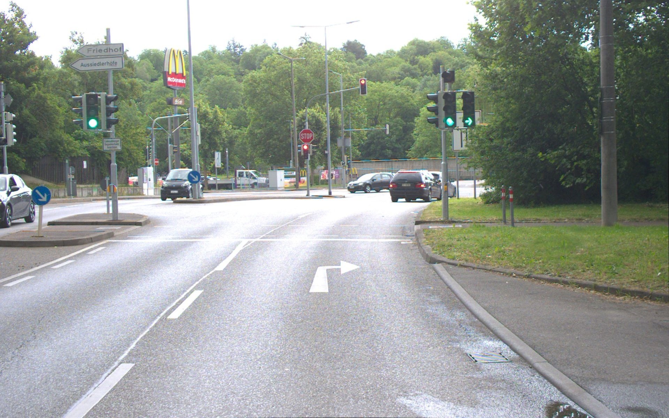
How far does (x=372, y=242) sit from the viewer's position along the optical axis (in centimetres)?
2505

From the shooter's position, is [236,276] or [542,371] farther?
[236,276]

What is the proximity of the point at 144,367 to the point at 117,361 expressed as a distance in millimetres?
394

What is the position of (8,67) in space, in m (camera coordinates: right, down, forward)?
(-17.61, -7.45, 64.93)

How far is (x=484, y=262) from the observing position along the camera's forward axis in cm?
1805

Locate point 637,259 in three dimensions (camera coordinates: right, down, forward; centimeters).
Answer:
(418, 75, 1634)

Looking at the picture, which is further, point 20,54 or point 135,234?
point 20,54

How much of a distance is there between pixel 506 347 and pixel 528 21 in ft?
86.1

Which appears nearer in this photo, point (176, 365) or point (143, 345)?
point (176, 365)

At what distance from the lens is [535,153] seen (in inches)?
1543

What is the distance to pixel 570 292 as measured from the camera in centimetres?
1497

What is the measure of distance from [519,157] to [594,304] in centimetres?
2484

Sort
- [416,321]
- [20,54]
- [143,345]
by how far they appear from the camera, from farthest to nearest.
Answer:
[20,54]
[416,321]
[143,345]

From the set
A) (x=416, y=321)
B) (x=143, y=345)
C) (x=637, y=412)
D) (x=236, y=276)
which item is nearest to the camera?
(x=637, y=412)

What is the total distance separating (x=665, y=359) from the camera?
391 inches

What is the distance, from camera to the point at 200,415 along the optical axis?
7.97 meters

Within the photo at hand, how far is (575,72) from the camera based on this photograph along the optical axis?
1482 inches

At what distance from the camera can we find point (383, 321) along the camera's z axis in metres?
12.8

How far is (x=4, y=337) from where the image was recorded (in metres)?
11.6

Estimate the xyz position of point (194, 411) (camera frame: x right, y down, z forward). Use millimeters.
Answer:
(-930, 1380, 8035)

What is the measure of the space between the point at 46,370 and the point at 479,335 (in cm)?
436

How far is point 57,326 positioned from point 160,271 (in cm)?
625

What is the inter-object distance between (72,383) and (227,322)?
3.72 metres
